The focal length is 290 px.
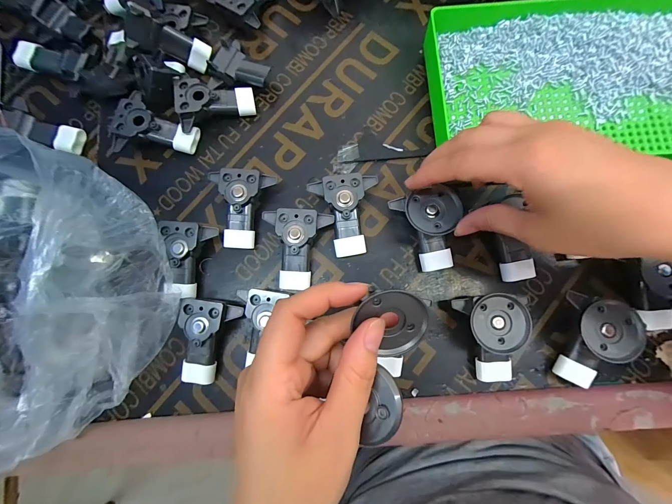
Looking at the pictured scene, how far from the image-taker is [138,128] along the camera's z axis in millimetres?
253

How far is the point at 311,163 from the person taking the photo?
0.879 feet

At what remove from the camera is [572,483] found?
0.765 feet

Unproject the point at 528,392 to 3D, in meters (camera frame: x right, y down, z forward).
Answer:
(0.148, 0.108, 0.225)

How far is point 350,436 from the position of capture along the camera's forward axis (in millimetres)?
137

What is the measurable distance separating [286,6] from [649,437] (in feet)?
2.46

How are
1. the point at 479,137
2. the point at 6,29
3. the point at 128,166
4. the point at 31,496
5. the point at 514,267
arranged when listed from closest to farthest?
the point at 479,137
the point at 514,267
the point at 128,166
the point at 6,29
the point at 31,496

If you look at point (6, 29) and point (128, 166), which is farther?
point (6, 29)

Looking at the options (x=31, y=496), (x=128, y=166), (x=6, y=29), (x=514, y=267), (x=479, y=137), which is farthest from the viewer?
(x=31, y=496)

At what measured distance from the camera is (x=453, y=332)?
0.24 m

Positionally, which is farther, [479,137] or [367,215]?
[367,215]

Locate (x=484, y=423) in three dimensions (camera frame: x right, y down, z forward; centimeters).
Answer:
(11.1, 12.8, 21.7)

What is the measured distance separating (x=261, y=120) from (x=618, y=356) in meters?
0.34

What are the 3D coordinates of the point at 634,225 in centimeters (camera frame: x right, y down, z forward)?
(14.0, -1.3, 13.7)

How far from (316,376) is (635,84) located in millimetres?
357

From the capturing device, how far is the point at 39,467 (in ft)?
2.76

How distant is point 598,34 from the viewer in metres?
0.25

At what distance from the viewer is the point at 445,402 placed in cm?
22.3

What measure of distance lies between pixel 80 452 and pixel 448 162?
58.75 inches

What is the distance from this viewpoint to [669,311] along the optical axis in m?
0.22

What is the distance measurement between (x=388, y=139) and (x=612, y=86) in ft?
0.64

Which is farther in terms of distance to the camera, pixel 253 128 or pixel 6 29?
pixel 6 29

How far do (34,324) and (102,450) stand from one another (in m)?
1.35
